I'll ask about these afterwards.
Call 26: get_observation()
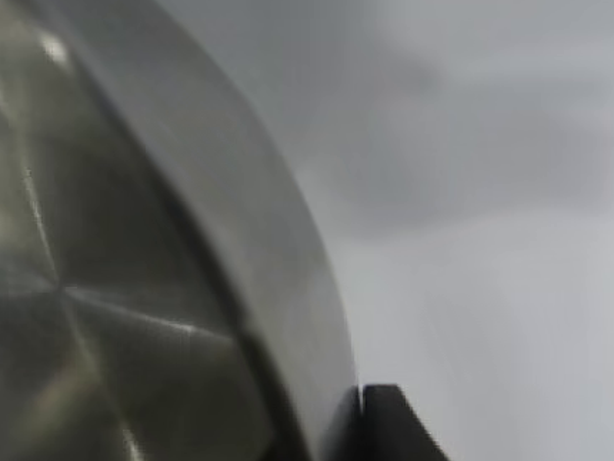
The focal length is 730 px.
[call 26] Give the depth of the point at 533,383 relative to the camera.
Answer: 8.2 inches
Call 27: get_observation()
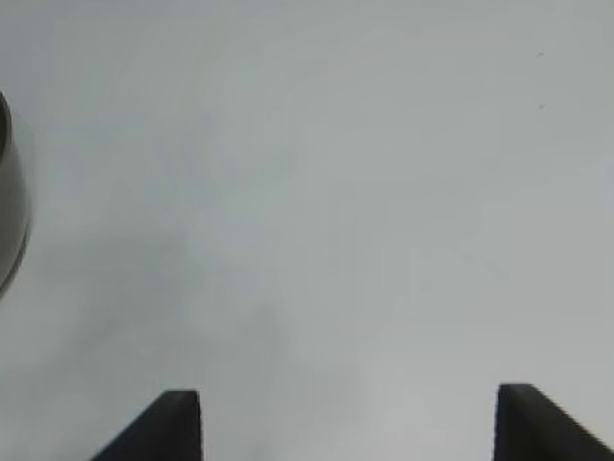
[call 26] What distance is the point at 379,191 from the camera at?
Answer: 8.6 inches
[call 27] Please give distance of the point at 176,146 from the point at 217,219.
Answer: 2.9 inches
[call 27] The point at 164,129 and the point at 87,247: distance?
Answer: 4.2 inches
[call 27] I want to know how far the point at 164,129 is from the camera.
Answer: 19.3 inches
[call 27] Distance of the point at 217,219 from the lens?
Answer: 17.0 inches
